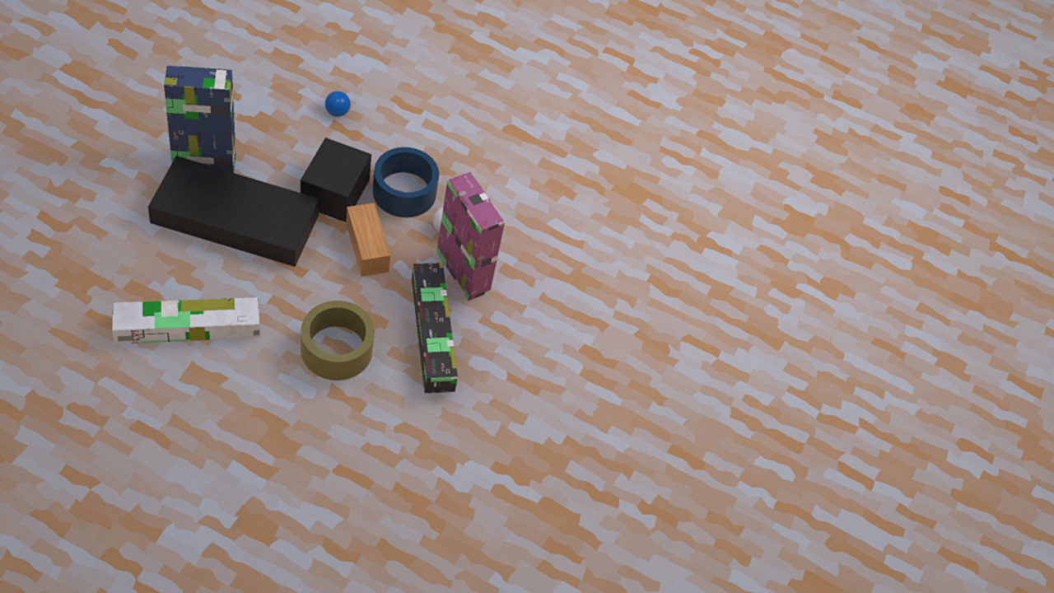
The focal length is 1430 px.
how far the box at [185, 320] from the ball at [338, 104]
About 0.45 m
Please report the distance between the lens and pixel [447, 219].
About 2.00 m
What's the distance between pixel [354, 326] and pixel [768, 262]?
About 0.64 m
